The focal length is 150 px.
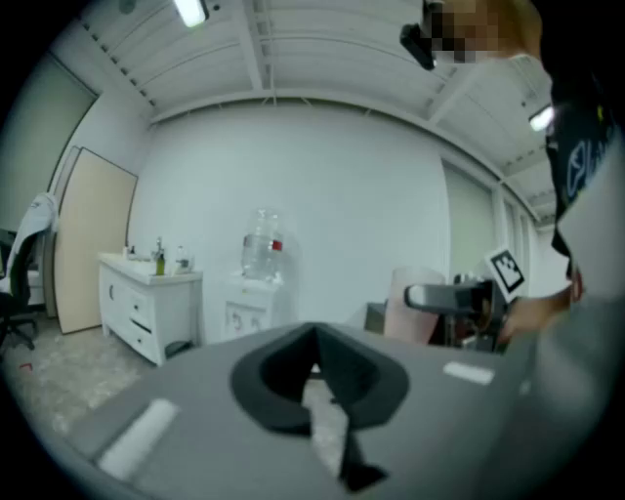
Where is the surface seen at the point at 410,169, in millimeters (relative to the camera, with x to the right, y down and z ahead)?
(1006, -833, 1256)

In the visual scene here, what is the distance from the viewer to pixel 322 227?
1151 millimetres

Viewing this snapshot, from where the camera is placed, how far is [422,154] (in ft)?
4.233

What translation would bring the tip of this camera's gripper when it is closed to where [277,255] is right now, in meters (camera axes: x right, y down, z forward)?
(-0.231, -0.017, 0.796)

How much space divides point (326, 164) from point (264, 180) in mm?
567

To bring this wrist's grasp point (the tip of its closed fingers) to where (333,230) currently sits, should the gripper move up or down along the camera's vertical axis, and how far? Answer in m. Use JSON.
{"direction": "up", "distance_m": 0.201}

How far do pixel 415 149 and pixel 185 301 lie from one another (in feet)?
8.863

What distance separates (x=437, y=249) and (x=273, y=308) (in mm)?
1511

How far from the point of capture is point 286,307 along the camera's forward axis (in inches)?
42.61

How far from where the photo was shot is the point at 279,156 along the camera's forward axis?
1193 millimetres

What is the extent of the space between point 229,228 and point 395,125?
2.130 metres

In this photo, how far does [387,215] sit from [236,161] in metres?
1.457

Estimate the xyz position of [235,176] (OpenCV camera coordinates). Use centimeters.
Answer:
(-69.7, -66.0, 115.6)

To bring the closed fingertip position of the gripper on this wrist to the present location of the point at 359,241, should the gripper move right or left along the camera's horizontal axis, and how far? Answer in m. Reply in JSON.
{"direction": "right", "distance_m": 0.365}

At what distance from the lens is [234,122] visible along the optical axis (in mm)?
1210

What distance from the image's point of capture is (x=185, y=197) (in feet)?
3.641

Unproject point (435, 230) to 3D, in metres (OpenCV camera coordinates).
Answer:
(1.192, -0.183, 1.202)

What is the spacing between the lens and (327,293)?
3.633 feet

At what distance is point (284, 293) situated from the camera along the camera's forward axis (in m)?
1.090

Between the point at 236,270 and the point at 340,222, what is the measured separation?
0.914 meters

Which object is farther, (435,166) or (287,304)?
(435,166)

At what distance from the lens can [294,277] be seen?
110.6 centimetres

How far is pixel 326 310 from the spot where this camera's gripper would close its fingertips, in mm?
1076
